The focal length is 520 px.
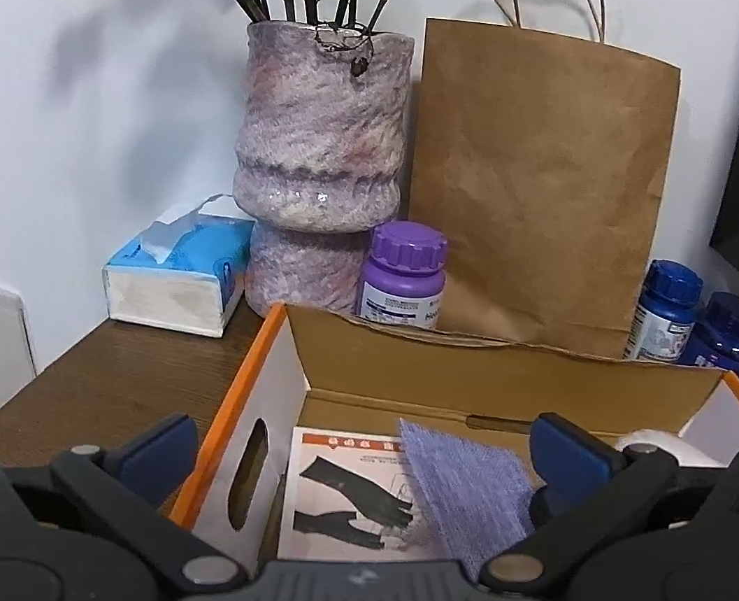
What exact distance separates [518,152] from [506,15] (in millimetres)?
126

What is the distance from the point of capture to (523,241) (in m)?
0.379

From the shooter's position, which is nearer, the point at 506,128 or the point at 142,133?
the point at 506,128

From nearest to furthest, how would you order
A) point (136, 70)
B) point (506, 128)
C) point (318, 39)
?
point (318, 39)
point (506, 128)
point (136, 70)

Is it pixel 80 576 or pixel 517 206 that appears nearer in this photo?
pixel 80 576

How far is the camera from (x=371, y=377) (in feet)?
1.115

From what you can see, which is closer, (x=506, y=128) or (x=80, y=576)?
(x=80, y=576)

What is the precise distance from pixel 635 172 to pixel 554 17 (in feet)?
0.485

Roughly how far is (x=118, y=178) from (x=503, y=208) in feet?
1.389

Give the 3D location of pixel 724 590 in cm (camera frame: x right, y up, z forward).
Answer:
(4.4, -3.7, 4.6)

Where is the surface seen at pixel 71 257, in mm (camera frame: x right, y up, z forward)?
(-390, 55, 604)

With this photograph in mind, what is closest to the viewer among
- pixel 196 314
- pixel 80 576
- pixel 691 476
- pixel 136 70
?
pixel 80 576

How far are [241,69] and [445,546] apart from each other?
1.428ft

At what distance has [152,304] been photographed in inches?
15.15

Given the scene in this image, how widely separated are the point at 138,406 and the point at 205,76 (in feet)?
1.065

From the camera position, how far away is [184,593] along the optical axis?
2.17 inches

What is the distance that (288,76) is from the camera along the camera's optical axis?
319 mm

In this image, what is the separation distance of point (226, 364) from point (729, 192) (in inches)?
17.54

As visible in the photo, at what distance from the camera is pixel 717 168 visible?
0.382 m

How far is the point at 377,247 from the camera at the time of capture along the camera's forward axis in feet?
1.204

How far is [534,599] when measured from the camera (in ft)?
0.178

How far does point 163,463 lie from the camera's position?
4.51 inches

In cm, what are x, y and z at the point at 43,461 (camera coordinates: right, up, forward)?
(-19.3, -9.7, 25.7)
